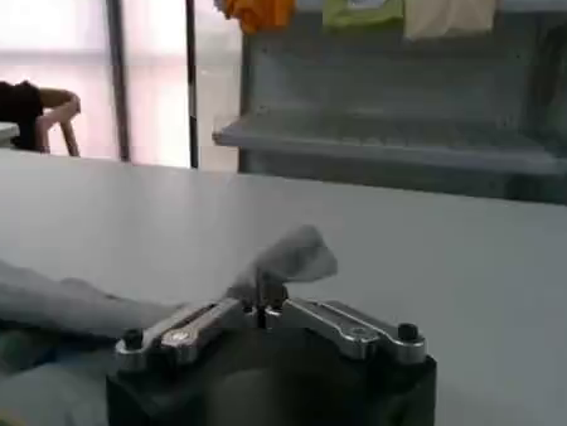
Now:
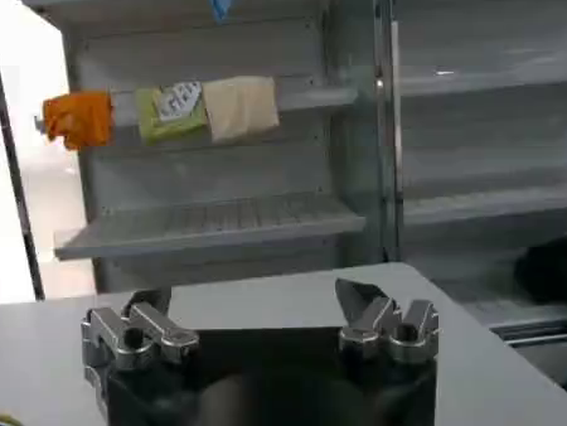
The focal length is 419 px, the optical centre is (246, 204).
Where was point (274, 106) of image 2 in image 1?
[492, 3]
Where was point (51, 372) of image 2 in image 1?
[243, 238]
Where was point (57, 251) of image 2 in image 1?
[215, 134]
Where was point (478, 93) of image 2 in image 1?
out of view
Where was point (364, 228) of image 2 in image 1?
out of view
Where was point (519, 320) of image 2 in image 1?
out of view
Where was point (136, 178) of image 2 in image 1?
[297, 76]
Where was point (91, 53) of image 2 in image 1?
out of view
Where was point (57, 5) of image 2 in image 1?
out of view
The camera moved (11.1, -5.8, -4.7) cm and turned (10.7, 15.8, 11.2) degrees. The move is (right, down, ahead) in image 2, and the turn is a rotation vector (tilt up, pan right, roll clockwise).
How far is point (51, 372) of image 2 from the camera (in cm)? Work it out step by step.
Same point in image 1: (243, 238)
Lens distortion: small
Without the rotation = (243, 238) rotated by (-10.7, -15.8, -11.2) degrees = (138, 334)
Shift in x = 138 − 51 = 87 px
Pixels from centre = 138 − 246 = -108 px
Depth = (focal length × move right − pixels from centre × move ahead) / shift = (419 × 11.1 − (-108) × (-4.7)) / 87 = (4650.9 − 507.6) / 87 = 4143.3 / 87 = 47.6 cm
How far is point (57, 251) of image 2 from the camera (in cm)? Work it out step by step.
Same point in image 1: (215, 134)
Lens distortion: small
Without the rotation = (215, 134) rotated by (-10.7, -15.8, -11.2) degrees = (89, 230)
Shift in x = 89 − 57 = 32 px
Pixels from centre = 89 − 246 = -157 px
Depth = (focal length × move right − pixels from centre × move ahead) / shift = (419 × 11.1 − (-157) × (-4.7)) / 32 = (4650.9 − 737.9) / 32 = 3913 / 32 = 122.3 cm
